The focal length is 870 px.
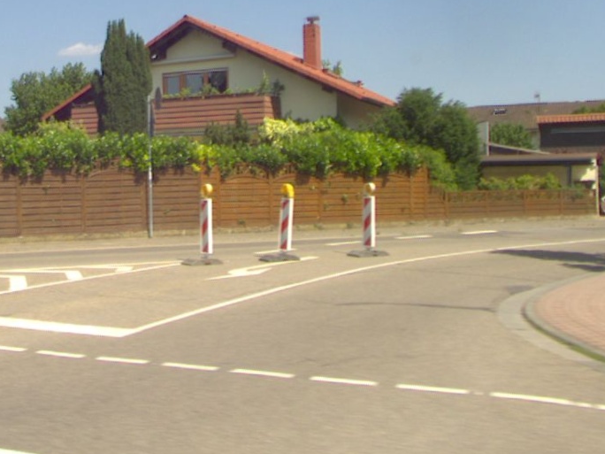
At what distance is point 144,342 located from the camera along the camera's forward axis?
892 centimetres

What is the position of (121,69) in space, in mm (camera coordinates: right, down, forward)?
(-5385, -4562, 25569)

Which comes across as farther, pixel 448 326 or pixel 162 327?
pixel 448 326

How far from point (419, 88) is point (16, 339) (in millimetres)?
24662

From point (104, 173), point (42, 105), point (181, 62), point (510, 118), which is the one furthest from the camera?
point (510, 118)

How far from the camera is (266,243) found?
23.2 meters

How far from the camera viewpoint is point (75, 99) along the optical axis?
111 feet

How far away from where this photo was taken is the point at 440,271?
1750 centimetres

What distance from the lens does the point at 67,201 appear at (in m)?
22.1

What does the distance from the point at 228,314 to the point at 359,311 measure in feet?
5.57

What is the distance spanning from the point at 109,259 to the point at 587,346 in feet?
35.8

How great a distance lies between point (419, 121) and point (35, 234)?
47.6ft

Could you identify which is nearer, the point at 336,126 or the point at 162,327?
the point at 162,327

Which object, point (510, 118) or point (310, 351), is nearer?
point (310, 351)

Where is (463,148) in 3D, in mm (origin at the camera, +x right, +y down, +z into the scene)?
(5151, -2582, 31194)

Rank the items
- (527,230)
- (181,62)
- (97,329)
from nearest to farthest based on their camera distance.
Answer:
(97,329), (527,230), (181,62)

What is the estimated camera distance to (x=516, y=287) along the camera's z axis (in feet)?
50.2

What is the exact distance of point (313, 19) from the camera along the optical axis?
35.8m

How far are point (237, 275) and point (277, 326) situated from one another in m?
5.61

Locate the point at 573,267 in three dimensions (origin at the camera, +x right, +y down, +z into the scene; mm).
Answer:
(5122, 744, 18887)

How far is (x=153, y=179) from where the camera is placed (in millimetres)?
23521

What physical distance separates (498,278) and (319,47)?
21.2 meters

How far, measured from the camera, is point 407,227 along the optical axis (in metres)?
29.1
